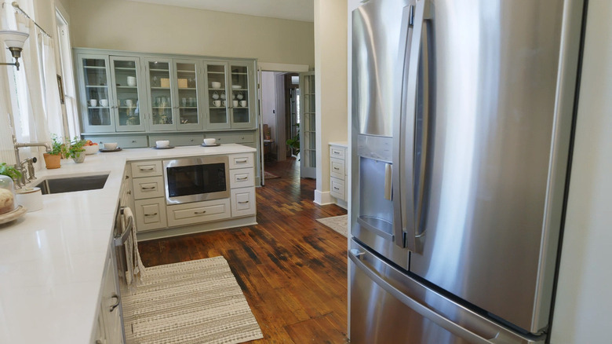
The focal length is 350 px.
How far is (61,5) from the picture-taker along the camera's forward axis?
163 inches

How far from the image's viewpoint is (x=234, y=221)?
3824 millimetres

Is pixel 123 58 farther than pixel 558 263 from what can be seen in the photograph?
Yes

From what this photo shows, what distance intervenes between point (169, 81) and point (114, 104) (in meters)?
0.80

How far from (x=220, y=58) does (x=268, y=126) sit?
165 inches

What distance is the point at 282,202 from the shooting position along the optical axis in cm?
490

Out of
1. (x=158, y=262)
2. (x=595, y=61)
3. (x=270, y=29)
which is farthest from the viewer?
(x=270, y=29)

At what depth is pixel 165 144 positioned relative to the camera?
389cm

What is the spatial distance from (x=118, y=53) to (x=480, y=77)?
5005mm

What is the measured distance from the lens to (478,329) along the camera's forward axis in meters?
1.06

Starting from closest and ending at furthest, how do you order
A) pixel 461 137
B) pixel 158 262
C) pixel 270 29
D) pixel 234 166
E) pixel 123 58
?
1. pixel 461 137
2. pixel 158 262
3. pixel 234 166
4. pixel 123 58
5. pixel 270 29

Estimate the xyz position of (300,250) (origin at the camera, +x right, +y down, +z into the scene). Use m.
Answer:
(-0.05, 0.71, 3.18)

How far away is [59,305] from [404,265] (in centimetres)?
106

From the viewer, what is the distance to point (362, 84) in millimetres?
1476

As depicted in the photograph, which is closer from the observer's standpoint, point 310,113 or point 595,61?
point 595,61

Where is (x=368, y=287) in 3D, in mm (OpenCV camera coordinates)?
(279, 517, 1573)

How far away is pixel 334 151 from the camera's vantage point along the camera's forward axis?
450cm

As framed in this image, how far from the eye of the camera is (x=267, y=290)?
2.49 m

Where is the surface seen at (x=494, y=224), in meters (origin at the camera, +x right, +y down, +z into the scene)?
(0.52, 0.14, 0.98)

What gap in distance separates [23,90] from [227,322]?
215 cm

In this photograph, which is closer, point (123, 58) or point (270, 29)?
point (123, 58)

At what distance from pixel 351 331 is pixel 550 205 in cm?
122

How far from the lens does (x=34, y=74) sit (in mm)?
2549
